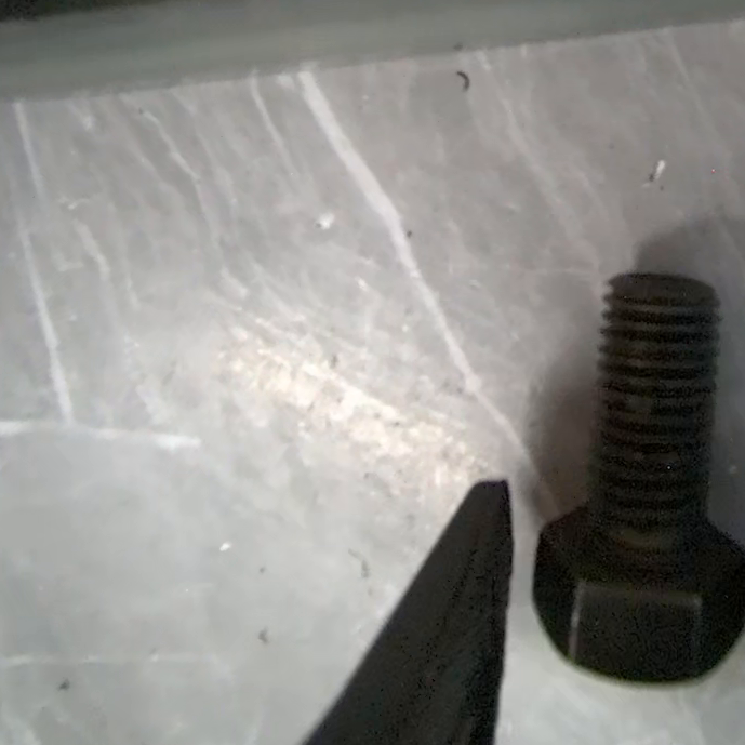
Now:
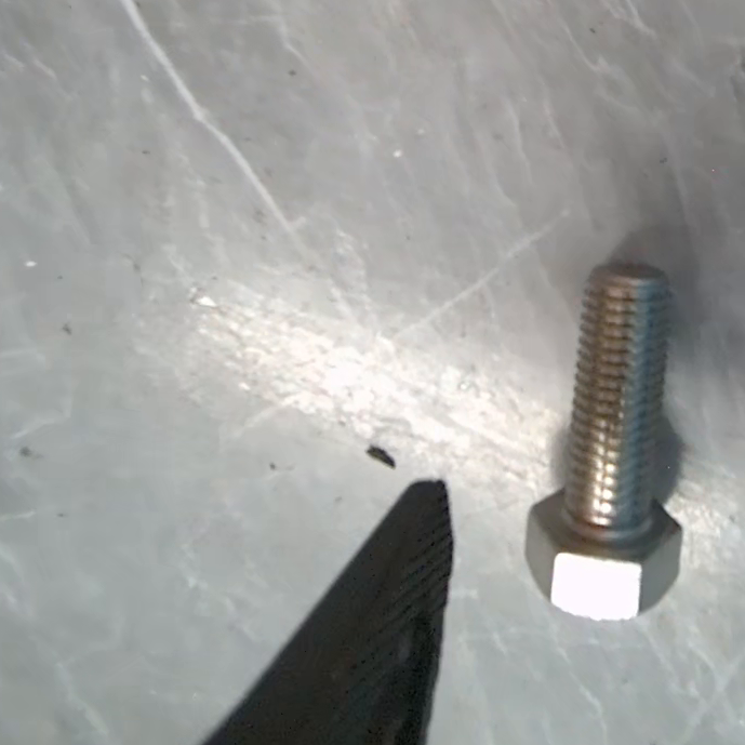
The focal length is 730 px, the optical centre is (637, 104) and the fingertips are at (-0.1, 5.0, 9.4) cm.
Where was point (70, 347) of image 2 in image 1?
[265, 661]
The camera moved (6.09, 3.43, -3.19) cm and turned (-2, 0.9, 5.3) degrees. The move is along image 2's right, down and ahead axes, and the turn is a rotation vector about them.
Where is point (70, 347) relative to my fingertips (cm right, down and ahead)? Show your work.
In image 1: (265, 661)
Lens distortion: small
Without the rotation = (265, 661) rotated by (2, -0.9, -5.3) degrees = (312, 657)
Shift in y = 657 - 347 = 310 px
Pixels from centre = 657 - 104 = 553 px
Depth = (focal length · move down - pixels from centre · move ahead) / shift = (730 · 3.43 - 553 · (-3.19)) / 310 = (2503.9 - (-1764.07)) / 310 = 4267.97 / 310 = 13.8 cm
Right of the camera ≈ -10.8 cm
Down from the camera ≈ 4.3 cm
Offset = (right, down, depth) - fingertips = (-10.8, 4.3, 13.8) - (-0.1, 5.0, 9.4) = (-10.7, -0.7, 4.4) cm
Is that point where the fingertips would close? no
